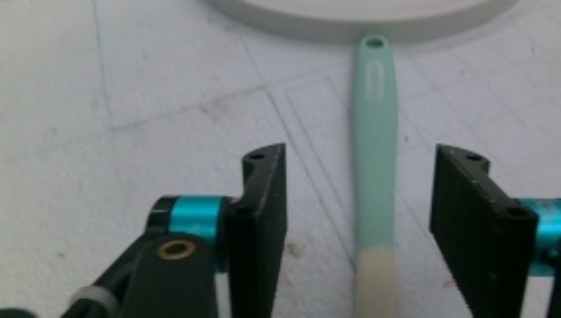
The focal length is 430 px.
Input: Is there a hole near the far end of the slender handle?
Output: Yes, there is.
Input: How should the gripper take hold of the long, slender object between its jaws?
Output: Close the jaws gently and evenly on both sides of its handle before lifting.
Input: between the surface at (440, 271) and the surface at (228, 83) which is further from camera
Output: The surface at (228, 83).
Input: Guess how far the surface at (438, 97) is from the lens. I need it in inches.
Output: Approx. 6.7 inches.
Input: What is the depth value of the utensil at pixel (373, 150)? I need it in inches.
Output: Approx. 6.0 inches.
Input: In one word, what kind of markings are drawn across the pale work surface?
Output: Lines
